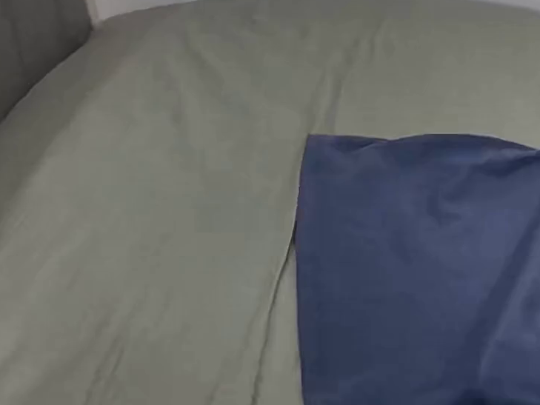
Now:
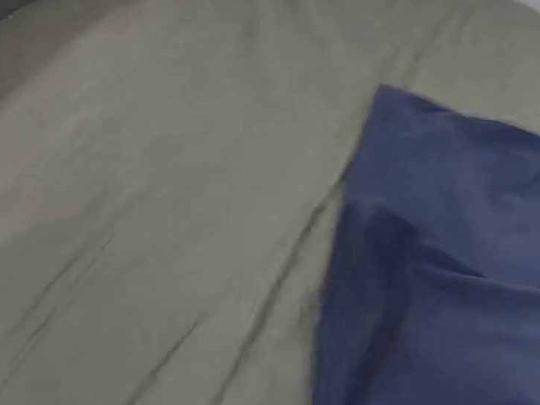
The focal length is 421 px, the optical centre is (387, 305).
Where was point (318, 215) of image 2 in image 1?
[281, 281]
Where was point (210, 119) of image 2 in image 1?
[168, 221]
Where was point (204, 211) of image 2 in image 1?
[187, 308]
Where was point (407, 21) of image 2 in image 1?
[320, 56]
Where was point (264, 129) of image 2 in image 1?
[216, 216]
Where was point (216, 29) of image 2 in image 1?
[149, 127]
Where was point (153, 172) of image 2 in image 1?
[135, 286]
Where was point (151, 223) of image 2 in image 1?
[147, 333]
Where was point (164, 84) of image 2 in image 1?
[120, 198]
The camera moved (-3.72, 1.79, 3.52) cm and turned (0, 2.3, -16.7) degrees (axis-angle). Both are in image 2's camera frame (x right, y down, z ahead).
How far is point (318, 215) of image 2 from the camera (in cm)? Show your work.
Match in image 1: (281, 281)
Lens distortion: small
With the camera's turn undone = (281, 281) rotated by (0, -2.3, 16.7) degrees = (275, 249)
Parallax in x = 275 - 318 = -43 px
Pixels from centre = 275 - 387 = -112 px
Depth = (focal length * move right - pixels from centre * move ahead) / parallax = (421 * (-3.72) - (-112) * 3.52) / (-43) = (-1566.12 - (-394.24)) / (-43) = -1171.88 / (-43) = 27.3 cm
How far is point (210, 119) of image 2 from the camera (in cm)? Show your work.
Match in image 1: (168, 221)
Lens distortion: too large to triangulate
Estimated depth ~ 28.6 cm
